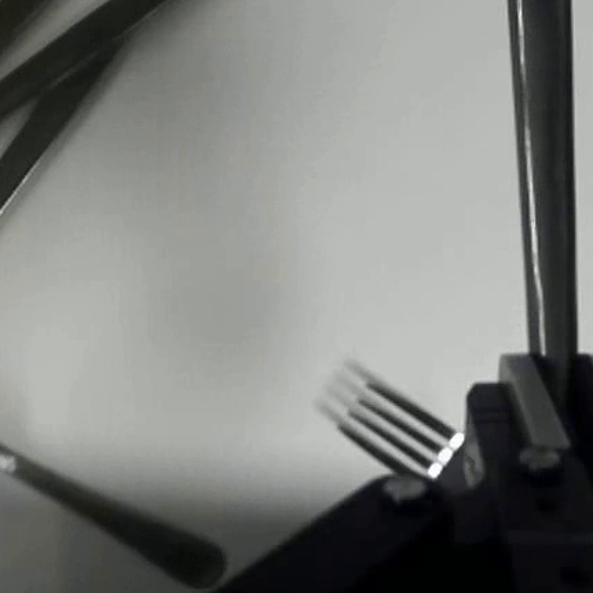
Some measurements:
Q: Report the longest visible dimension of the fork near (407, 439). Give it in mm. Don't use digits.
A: Fifty millimetres.
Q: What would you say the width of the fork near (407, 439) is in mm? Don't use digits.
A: Twenty-four millimetres.
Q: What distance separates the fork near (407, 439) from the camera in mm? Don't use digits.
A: Three hundred thirty-four millimetres.
